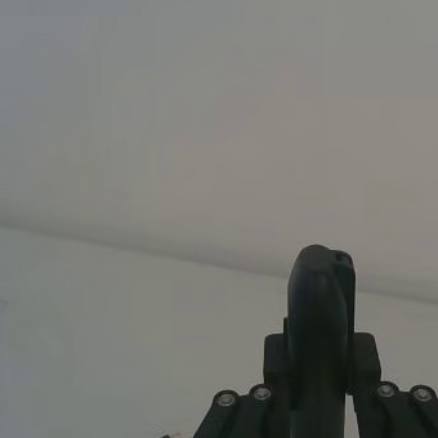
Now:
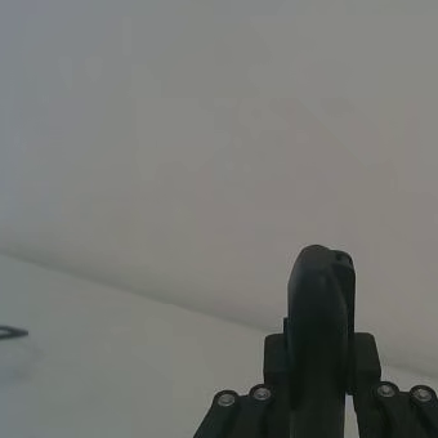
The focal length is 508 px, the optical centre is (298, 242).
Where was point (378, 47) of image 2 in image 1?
out of view
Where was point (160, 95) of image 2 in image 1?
[103, 43]
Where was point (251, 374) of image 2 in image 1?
[217, 305]
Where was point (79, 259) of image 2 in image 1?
[33, 216]
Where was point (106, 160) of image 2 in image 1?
[52, 112]
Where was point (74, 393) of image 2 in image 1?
[47, 335]
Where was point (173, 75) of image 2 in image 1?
[115, 21]
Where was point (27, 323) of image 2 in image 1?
out of view
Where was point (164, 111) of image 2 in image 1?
[108, 58]
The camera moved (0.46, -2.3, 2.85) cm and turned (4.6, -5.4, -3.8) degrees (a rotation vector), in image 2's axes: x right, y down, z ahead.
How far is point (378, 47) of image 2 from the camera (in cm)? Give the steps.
Match in image 1: out of view, so can't triangulate
Depth ≈ 43.1 cm
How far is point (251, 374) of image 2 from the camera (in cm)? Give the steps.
Match in image 1: (217, 305)
Lens distortion: small
Without the rotation = (217, 305) rotated by (-4.6, 5.4, 3.8) degrees = (259, 342)
Shift in y = 342 − 374 = -32 px
Pixels from centre = 342 − 242 = 100 px
Depth = (focal length × move down − pixels from centre × move ahead) ÷ shift = (508 × (-2.3) − 100 × 2.85) ÷ (-32) = (-1168.4 − 285) ÷ (-32) = -1453.4 ÷ (-32) = 45.4 cm
